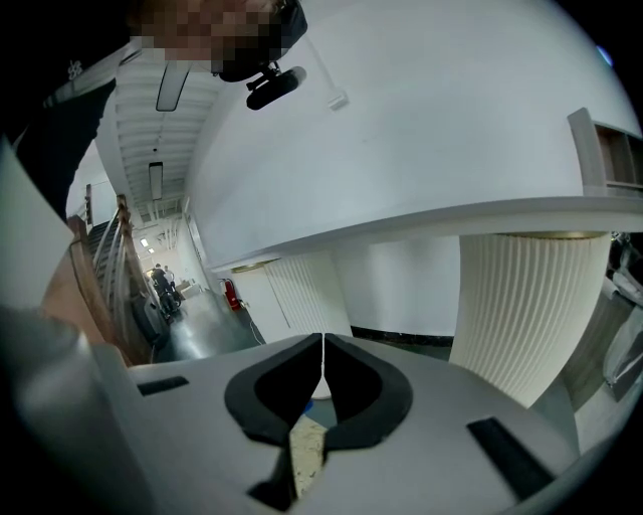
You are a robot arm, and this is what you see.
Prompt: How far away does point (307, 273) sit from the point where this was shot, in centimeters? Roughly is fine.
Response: 46

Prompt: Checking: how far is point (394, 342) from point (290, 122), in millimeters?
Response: 1413

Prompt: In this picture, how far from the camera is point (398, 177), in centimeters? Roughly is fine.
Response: 53

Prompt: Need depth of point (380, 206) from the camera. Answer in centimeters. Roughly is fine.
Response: 61

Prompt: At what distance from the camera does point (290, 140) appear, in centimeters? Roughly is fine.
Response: 73

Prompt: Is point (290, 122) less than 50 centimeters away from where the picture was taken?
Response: No.

